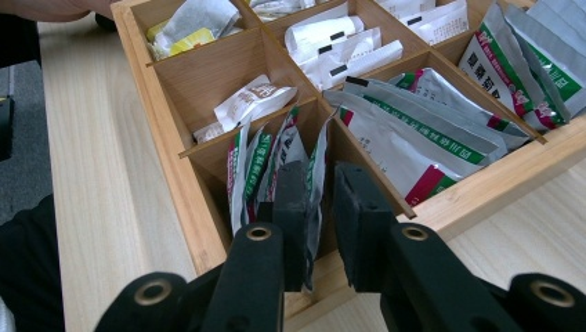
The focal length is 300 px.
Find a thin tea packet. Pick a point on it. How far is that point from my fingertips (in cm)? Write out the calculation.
Where the fingertips would meet: pixel (316, 183), depth ≈ 11.2 cm
Thin tea packet: pixel (423, 82), depth ≈ 15.7 cm
Forward = object depth - fingertip depth = 15.7 - 11.2 = 4.5 cm
Right of the fingertips ≈ 6.0 cm
Down from the fingertips ≈ -5.0 cm
Distance = √(forward² + right² + down²) = √(4.5² + 6.0² + (-5.0)²) = 9.0 cm
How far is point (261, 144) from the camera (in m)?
0.135
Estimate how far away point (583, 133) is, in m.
0.128
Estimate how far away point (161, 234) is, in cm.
19.4
